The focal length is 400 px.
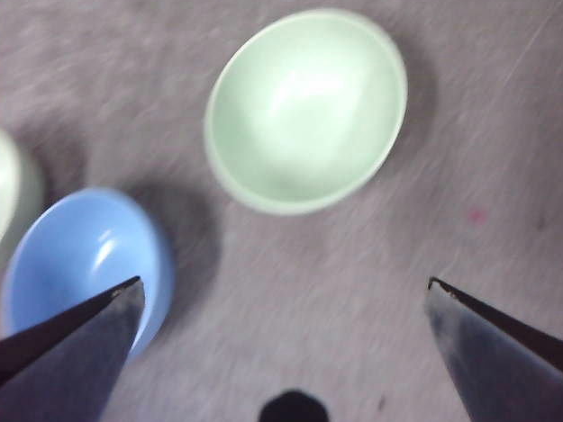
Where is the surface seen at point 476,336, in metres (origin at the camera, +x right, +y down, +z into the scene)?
(0.050, 0.032, 0.104)

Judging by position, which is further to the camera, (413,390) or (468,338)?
(413,390)

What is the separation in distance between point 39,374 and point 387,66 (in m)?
0.25

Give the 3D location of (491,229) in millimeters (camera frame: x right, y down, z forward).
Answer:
(137, 12, 264)

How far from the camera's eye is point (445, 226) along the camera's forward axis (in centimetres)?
27.3

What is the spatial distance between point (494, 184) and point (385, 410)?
0.539 ft

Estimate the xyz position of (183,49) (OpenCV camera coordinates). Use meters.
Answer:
(-0.092, -0.152, 0.383)

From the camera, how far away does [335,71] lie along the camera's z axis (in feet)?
1.01

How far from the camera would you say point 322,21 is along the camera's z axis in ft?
0.92

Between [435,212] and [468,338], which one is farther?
[435,212]

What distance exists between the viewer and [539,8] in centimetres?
28.1

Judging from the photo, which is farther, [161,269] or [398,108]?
[161,269]

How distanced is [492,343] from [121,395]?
1.029ft

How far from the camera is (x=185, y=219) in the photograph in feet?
1.13

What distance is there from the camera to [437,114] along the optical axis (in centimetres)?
29.1

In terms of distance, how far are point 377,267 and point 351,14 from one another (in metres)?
0.21

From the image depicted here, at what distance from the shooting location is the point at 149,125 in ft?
1.24

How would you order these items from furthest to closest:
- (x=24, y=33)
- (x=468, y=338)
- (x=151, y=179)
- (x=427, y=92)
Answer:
1. (x=24, y=33)
2. (x=151, y=179)
3. (x=427, y=92)
4. (x=468, y=338)

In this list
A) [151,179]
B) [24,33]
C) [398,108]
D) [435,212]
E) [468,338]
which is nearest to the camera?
[468,338]

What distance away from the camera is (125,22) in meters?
0.41

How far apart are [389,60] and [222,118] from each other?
0.12 meters

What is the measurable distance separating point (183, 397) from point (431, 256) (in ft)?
0.69

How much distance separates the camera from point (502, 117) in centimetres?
27.5
